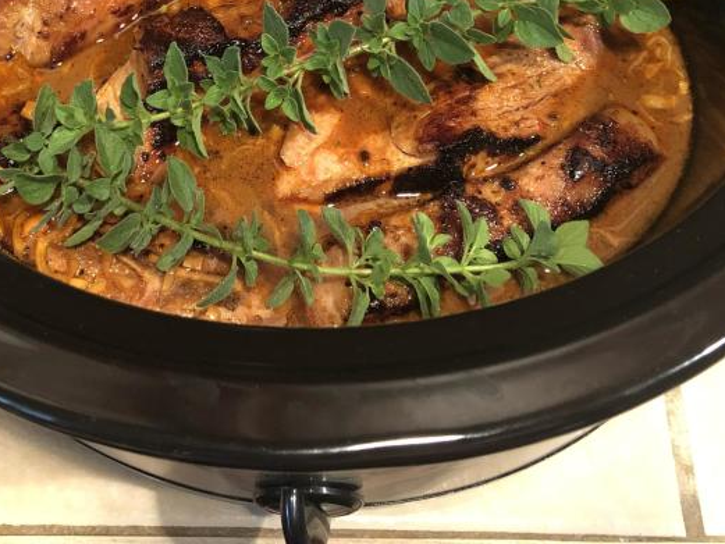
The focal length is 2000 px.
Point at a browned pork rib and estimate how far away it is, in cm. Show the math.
Location: (548, 181)
Opposite edges: (331, 287), (660, 153)
Apparent span = √((660 − 331)² + (287 − 153)²) = 355 px
True span ≈ 11.8 cm
Depth = focal length × true span ÷ apparent span = 2000 × 11.8 ÷ 355 = 66.5 cm
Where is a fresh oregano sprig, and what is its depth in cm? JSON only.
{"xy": [308, 251], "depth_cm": 62.5}
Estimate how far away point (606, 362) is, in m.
0.545
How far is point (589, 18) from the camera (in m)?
0.701
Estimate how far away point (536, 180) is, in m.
0.661
